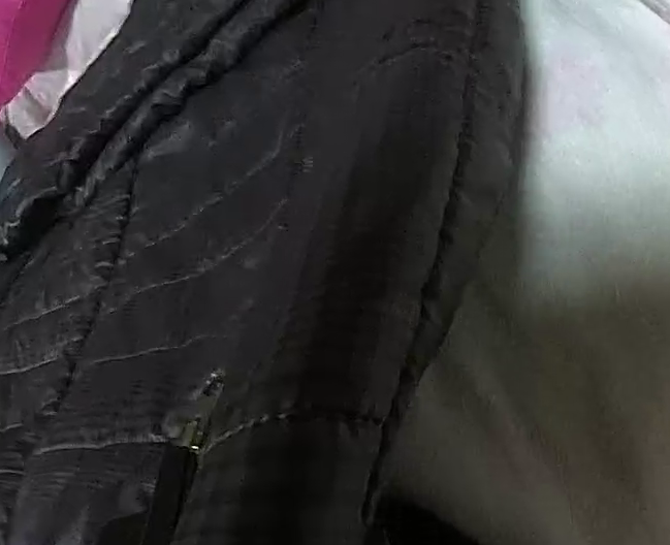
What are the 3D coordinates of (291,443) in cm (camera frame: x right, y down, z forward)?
(-0.6, 2.6, 9.4)

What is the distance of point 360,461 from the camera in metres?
0.095

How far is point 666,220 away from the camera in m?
0.153

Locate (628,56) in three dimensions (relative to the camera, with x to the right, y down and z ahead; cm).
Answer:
(9.2, -6.6, 17.2)

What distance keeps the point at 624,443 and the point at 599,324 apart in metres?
0.032

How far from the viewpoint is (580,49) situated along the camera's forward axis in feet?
0.612

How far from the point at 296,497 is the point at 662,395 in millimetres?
103

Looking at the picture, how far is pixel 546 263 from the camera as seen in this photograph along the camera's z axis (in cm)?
17.4

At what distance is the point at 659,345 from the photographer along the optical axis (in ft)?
0.478

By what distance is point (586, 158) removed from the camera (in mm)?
175

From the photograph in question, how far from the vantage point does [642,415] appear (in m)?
0.143

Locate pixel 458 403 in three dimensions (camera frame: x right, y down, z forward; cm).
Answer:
(3.5, 3.6, 17.2)

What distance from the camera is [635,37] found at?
17.2 centimetres

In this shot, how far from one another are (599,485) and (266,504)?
100mm

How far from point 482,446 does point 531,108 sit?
0.349ft

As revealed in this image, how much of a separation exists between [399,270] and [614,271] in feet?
0.247

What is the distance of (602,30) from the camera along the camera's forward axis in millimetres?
182
